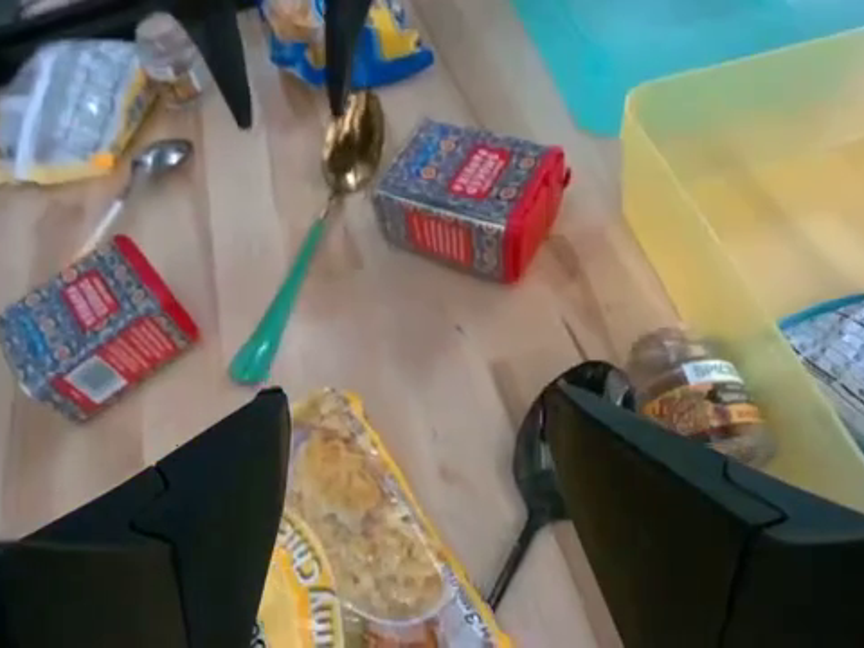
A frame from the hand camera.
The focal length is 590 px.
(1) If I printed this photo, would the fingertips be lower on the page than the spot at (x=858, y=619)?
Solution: No.
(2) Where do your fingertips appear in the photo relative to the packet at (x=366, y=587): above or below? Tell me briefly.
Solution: The fingertips appear above the packet at (x=366, y=587) in the photo.
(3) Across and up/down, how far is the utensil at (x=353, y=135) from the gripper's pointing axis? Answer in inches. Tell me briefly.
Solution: Move 0.9 in to the left and 1.4 in up.
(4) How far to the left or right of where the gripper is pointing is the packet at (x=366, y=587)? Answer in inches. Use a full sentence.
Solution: With respect to the gripper tips, the lateral displacement of the packet at (x=366, y=587) is 0.5 in to the left.
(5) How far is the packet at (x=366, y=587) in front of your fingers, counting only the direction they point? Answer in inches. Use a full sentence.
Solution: Only counting the approach direction, the packet at (x=366, y=587) is forward of the fingertip plane by 2.5 in.
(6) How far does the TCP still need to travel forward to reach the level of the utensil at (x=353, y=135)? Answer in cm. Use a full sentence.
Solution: The fingertips would come level with the utensil at (x=353, y=135) after a forward move of 28.1 cm.
